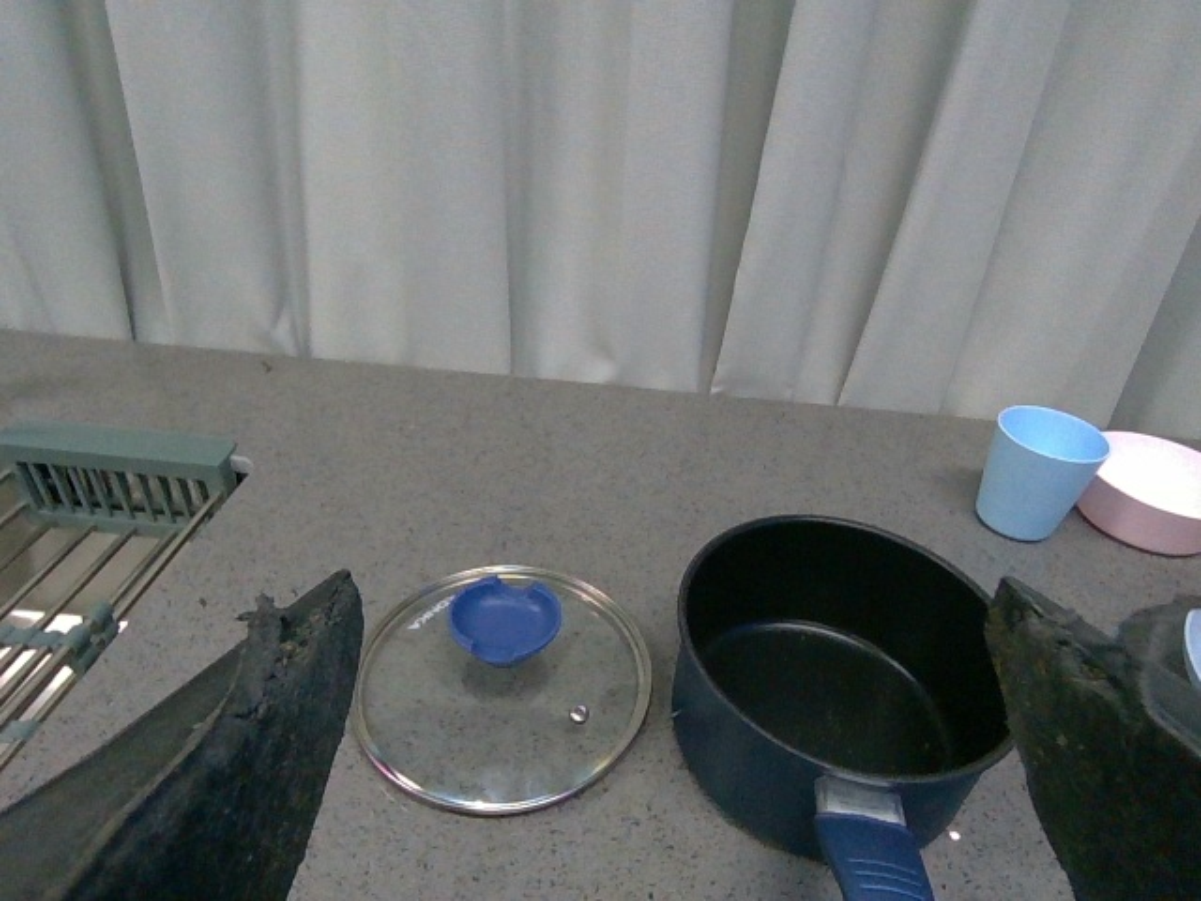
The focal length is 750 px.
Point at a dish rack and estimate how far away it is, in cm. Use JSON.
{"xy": [94, 509], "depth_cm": 63.2}
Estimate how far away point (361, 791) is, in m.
0.366
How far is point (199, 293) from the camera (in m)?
0.724
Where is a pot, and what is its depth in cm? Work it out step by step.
Location: (834, 676)
Edges: (756, 835), (908, 544)
Size in the image = √((908 - 756)² + (835 - 544)²) = 328 px
Real size ≈ 17.2 cm
Depth = focal length · real size / size in the image = 750 · 17.2 / 328 = 39.3 cm
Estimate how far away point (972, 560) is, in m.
0.552
